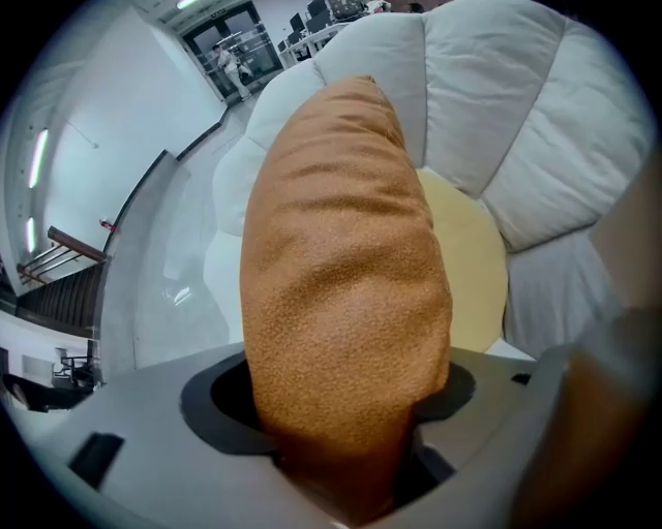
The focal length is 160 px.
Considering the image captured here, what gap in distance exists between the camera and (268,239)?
0.068m

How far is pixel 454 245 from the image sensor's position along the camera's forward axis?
0.533ft

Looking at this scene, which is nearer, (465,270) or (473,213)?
(465,270)

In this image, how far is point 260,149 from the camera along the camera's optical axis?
0.236 metres

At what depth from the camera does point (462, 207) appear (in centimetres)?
18.3

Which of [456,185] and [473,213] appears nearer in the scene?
[473,213]

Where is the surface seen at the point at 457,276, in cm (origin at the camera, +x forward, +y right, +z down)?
(15.1, 14.6, 1.5)

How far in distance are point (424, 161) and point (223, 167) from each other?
40.6 cm

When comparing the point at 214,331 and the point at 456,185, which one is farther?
the point at 214,331

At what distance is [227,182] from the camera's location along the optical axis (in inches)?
10.25

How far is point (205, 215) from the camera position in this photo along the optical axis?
2.533 ft

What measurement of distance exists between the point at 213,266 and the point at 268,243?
291 millimetres

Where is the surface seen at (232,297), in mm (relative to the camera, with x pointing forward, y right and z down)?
(256, -182, 61)

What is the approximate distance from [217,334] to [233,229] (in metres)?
0.445

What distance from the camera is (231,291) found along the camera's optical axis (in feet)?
0.843

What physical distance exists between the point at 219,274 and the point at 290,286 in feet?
0.942

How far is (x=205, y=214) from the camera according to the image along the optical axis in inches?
30.54

